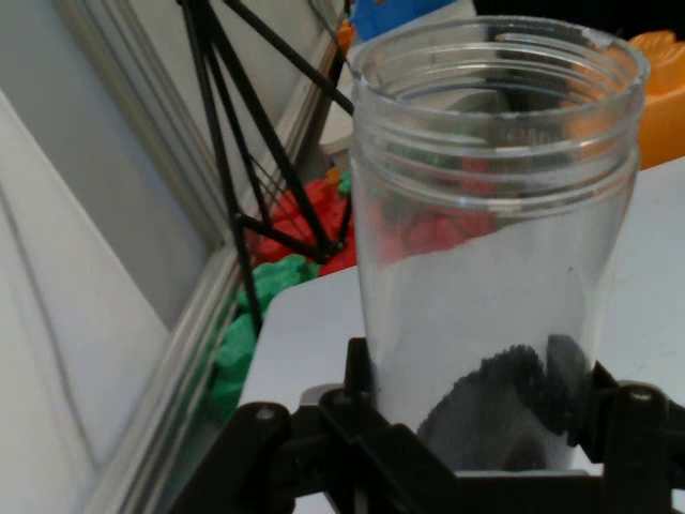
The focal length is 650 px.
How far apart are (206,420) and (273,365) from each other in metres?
0.27

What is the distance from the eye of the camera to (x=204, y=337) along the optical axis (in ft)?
3.28

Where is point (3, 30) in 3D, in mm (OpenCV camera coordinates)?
(-458, -308, 884)

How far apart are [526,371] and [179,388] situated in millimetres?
807

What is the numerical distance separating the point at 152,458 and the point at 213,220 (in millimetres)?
553

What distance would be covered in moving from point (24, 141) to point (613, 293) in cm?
74.1

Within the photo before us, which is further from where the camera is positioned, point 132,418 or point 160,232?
point 160,232

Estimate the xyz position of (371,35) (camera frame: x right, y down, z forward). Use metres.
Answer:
(0.100, -0.745, 2.186)

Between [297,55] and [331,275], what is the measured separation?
32.8 centimetres

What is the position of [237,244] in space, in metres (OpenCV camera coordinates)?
(-0.150, -0.018, 0.921)

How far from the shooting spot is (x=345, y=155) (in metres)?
1.43

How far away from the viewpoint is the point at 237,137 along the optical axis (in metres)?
1.10

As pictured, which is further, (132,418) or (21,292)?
(132,418)

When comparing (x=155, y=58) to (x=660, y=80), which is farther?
(x=155, y=58)

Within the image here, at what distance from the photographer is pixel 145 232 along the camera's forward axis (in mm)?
1054

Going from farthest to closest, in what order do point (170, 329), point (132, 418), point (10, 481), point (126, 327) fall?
point (170, 329) → point (126, 327) → point (132, 418) → point (10, 481)

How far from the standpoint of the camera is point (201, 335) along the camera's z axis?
999mm

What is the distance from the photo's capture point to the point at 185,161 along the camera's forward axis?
46.05 inches

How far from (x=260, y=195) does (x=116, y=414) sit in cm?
48.9

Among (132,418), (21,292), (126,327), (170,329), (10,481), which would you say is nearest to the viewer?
(10,481)

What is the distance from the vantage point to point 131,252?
1.00 m

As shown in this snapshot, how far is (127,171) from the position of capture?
1.06 metres

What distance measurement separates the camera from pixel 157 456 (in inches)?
31.01
